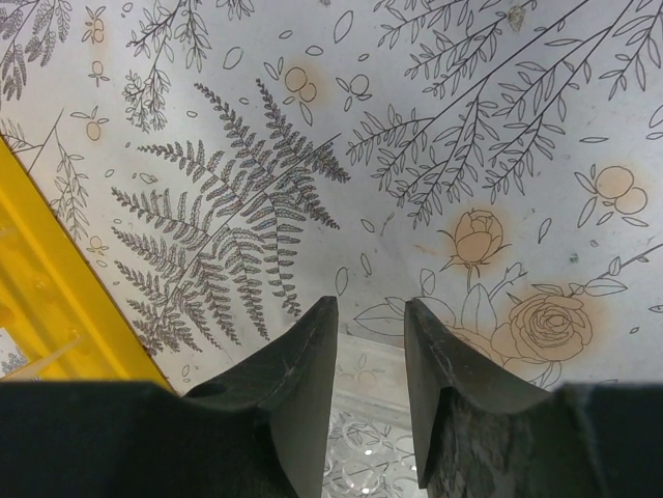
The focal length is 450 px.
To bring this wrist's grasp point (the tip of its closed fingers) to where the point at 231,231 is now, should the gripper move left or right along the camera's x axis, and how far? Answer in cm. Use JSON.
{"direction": "left", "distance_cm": 5.5}

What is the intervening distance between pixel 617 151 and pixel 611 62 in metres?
0.025

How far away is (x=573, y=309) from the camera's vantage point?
142mm

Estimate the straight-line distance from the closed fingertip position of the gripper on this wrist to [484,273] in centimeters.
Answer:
4.2

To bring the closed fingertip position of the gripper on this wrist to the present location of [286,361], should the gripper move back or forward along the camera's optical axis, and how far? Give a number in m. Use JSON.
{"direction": "back", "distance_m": 0.058}

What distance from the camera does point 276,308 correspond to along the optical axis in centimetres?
19.7

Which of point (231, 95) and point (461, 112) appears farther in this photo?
point (231, 95)

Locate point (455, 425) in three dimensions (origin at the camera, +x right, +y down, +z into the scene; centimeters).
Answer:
(1.7, 2.4, 5.9)

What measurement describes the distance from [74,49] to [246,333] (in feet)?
0.466

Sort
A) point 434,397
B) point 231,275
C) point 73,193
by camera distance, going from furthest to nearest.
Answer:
1. point 73,193
2. point 231,275
3. point 434,397

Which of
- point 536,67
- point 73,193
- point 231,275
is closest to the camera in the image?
point 536,67

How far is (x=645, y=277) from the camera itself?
129mm

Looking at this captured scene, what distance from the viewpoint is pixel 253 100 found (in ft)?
0.558

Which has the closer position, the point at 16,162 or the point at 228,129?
the point at 228,129

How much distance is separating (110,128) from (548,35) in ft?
0.586

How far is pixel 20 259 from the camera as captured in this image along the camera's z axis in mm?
240

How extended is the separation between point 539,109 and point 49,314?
0.249 m

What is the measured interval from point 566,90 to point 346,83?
0.070 metres

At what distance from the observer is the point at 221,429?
1.81 inches

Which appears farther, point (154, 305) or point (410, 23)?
point (154, 305)

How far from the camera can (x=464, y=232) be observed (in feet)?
0.492

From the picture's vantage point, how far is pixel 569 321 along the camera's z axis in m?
0.143

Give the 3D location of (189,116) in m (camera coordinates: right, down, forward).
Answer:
(-0.056, -0.053, 0.185)

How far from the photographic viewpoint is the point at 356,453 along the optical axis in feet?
0.667

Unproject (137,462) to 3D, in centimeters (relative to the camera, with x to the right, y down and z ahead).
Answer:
(-1.4, 1.5, 3.3)

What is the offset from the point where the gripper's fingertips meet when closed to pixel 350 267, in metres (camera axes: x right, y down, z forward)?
(-0.005, -0.013, 0.026)

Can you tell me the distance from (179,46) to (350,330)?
12.9cm
